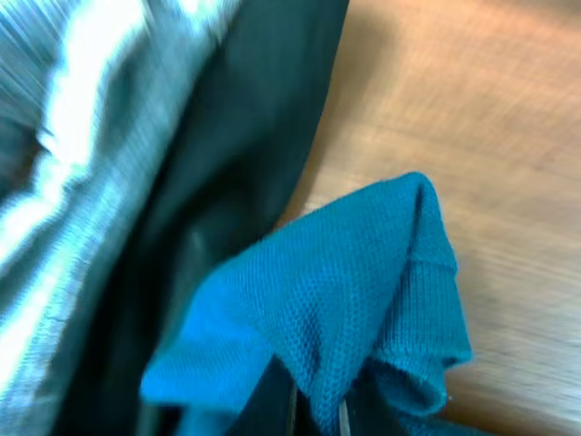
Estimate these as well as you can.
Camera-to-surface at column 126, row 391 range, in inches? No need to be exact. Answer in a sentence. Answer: The surface at column 126, row 391 sits about 5 inches away.
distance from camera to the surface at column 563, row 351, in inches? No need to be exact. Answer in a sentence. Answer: That's 6 inches.
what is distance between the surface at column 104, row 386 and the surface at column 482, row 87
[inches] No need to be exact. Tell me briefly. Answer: Close to 7 inches.
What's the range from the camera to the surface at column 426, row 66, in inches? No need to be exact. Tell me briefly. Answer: Close to 6 inches.
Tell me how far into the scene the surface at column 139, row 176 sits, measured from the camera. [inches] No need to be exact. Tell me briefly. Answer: Approximately 4 inches.
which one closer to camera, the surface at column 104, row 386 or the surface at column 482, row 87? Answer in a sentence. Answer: The surface at column 104, row 386 is closer to the camera.
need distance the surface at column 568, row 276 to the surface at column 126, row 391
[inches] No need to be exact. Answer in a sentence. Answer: I'd say 7 inches.
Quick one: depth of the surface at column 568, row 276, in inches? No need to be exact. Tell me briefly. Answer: Somewhere near 6 inches.
